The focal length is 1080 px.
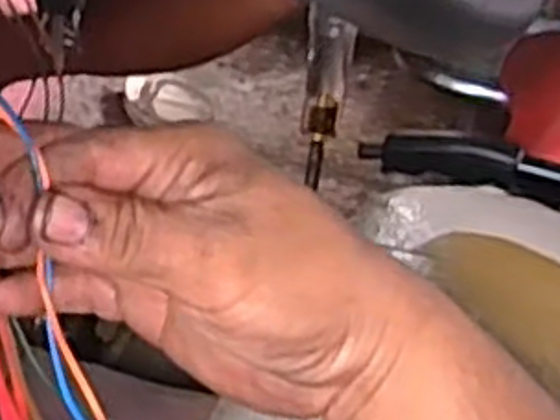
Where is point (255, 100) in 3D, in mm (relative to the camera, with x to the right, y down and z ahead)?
(-35, -150, 1486)

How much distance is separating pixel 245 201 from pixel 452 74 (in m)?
0.703

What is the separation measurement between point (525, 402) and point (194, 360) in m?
0.114

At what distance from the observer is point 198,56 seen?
1.051m

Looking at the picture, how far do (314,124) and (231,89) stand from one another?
1.974 feet

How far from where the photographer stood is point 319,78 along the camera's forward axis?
2.911ft

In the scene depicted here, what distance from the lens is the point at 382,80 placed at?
1567mm

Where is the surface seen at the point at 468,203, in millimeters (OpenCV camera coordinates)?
(116, -4, 695)

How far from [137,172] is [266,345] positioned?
7.0 cm

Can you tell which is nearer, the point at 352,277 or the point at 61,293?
the point at 352,277

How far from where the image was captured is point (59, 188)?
1.119 ft

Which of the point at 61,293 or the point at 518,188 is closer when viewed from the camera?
the point at 61,293

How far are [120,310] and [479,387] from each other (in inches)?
5.30

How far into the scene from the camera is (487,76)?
99.5 centimetres

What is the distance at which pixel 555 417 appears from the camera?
356mm

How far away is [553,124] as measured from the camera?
79.2cm

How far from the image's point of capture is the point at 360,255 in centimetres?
35.8

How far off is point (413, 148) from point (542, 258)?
0.153 meters

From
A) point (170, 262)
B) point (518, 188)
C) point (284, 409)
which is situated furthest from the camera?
point (518, 188)

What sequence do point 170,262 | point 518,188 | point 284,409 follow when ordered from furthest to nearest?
point 518,188 → point 284,409 → point 170,262

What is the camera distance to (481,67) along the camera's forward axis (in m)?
0.995

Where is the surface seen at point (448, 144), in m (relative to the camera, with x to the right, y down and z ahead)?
(0.113, -0.045, 0.754)
